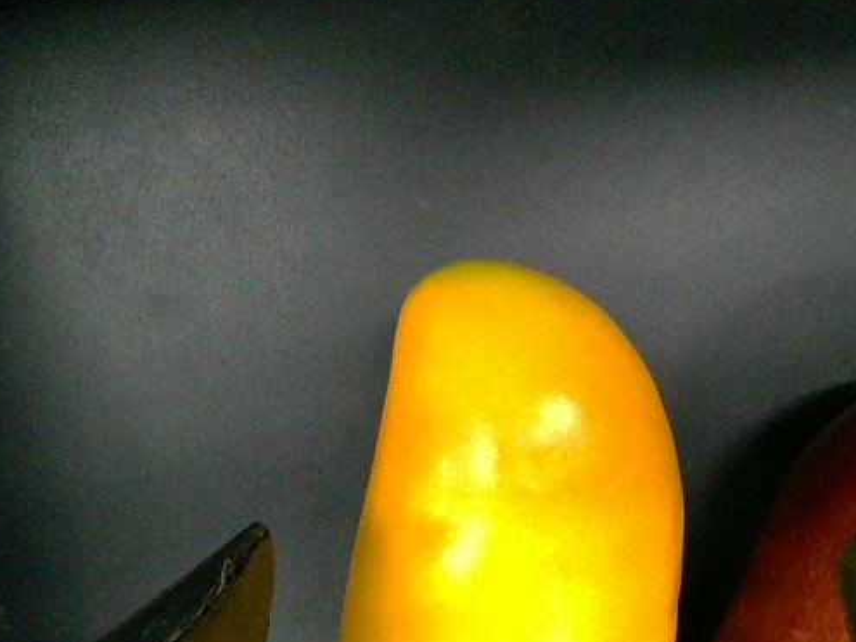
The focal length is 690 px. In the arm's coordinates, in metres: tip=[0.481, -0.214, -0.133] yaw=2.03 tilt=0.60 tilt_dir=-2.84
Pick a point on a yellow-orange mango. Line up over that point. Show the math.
Yellow-orange mango: pixel (509, 547)
Spot straight below the gripper: (546, 549)
Error right in the image ≈ -0.006 m
Error up in the image ≈ 0.001 m
Image right, in the arm's axes = (cos(yaw), sin(yaw)) = (cos(2.03), sin(2.03)) = (-0.443, 0.896)
Image up, in the arm's axes = (-sin(yaw), cos(yaw)) = (-0.896, -0.443)
Move = error right × image right + error up × image up = -0.006 × (-0.443, 0.896) + 0.001 × (-0.896, -0.443) = (0.002, -0.006) m
Goal = tip + move = (0.481, -0.214) + (0.002, -0.006) = (0.483, -0.220) m
Distance to move = √(0.002² + (-0.006)²) = 0.006 m
Lined up before the move (within 0.02 m)? 0.006 < 0.02, so yes
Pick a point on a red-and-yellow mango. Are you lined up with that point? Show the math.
Red-and-yellow mango: pixel (792, 634)
Spot straight below the gripper: (546, 549)
Error right in the image ≈ 0.048 m
Error up in the image ≈ -0.017 m
Image right, in the arm's axes = (cos(yaw), sin(yaw)) = (cos(2.03), sin(2.03)) = (-0.443, 0.896)
Image up, in the arm's axes = (-sin(yaw), cos(yaw)) = (-0.896, -0.443)
Move = error right × image right + error up × image up = 0.048 × (-0.443, 0.896) + (-0.017) × (-0.896, -0.443) = (-0.006, 0.051) m
Goal = tip + move = (0.481, -0.214) + (-0.006, 0.051) = (0.475, -0.163) m
Distance to move = √((-0.006)² + 0.051²) = 0.051 m
Lined up (within 0.02 m)? 0.051 ≥ 0.02, so no
